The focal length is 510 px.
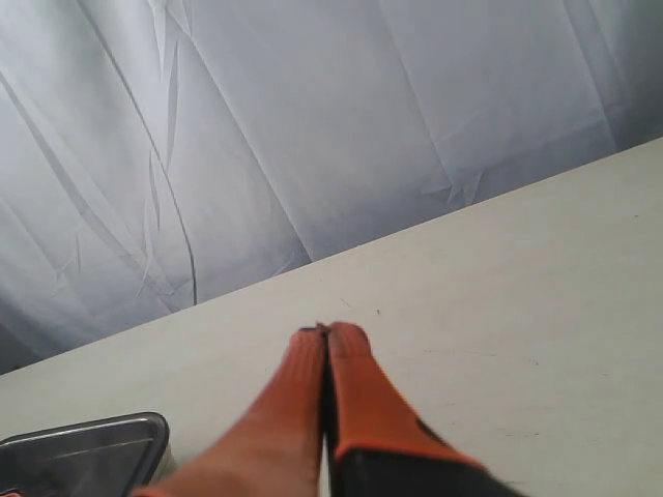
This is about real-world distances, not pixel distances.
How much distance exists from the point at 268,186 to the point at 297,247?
0.351 feet

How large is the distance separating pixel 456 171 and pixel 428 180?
0.131ft

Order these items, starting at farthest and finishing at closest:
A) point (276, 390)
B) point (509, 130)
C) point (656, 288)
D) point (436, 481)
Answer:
1. point (509, 130)
2. point (656, 288)
3. point (276, 390)
4. point (436, 481)

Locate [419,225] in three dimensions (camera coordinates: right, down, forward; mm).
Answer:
(121, -1, 690)

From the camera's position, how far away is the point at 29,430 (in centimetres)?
63.9

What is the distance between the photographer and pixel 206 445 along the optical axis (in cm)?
46.8

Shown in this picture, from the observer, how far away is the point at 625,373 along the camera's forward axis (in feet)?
1.147

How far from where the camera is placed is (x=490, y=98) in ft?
2.188

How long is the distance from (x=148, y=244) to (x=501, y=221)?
52.0cm

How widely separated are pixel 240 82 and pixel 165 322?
1.200 feet

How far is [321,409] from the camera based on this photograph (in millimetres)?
91

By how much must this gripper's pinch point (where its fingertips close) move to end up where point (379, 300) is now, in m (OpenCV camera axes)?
(0.055, 0.051, 0.441)

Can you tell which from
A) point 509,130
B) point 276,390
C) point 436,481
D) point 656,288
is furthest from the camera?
point 509,130

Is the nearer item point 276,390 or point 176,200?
point 276,390

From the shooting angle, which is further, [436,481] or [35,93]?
[35,93]

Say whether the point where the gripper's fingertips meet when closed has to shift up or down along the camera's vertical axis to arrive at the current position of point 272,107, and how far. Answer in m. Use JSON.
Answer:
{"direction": "up", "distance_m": 0.192}

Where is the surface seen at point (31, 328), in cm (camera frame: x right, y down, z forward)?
(-50.9, 17.6, 88.0)

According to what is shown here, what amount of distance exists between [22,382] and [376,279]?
0.582 m

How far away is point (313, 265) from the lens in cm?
71.7

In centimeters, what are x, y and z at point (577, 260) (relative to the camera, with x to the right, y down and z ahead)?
(23.0, 3.2, 47.8)

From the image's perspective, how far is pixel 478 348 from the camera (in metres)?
0.430

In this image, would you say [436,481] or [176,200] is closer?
[436,481]

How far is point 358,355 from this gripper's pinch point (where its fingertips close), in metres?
0.022

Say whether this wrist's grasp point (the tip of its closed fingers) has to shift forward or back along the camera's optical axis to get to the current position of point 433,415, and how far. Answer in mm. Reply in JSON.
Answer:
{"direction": "forward", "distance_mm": 266}

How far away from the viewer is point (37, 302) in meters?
0.855

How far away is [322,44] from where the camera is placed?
0.649m

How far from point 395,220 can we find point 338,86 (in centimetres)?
21.0
